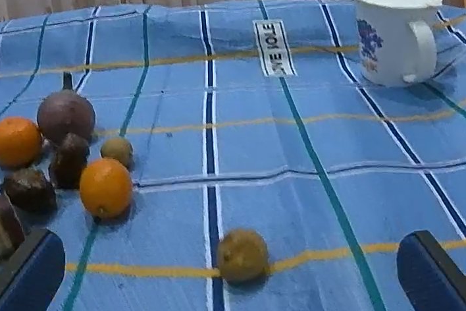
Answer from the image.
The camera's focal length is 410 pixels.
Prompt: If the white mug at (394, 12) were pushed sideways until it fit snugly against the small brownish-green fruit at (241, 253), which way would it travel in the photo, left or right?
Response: left

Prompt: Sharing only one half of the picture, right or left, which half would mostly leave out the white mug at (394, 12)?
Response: left

